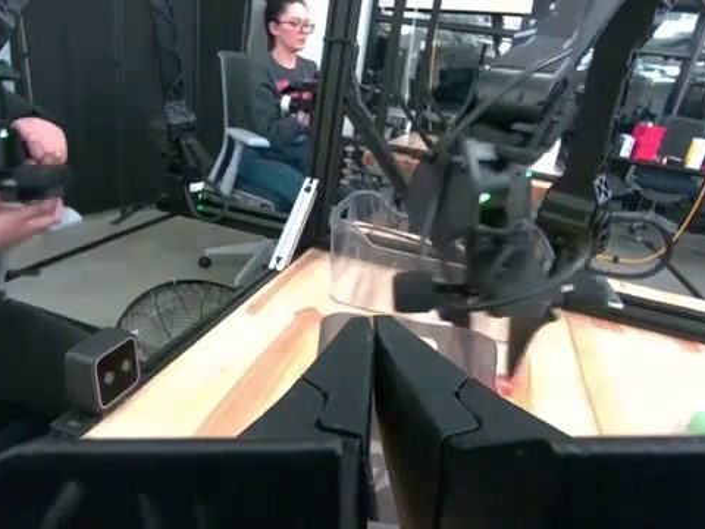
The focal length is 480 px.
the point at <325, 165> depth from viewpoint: 0.692 m.
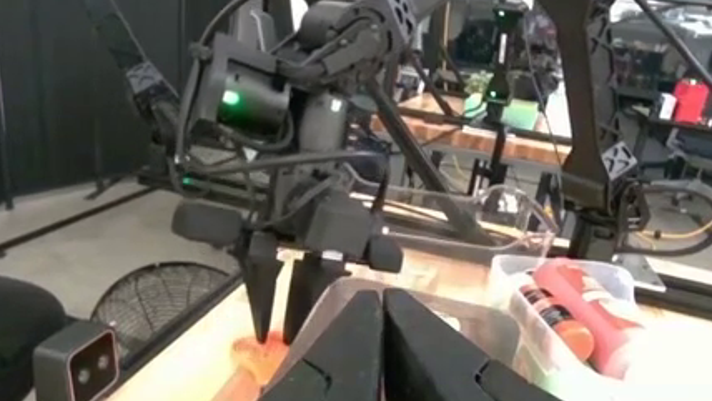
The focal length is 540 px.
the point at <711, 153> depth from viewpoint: 3.635 m.
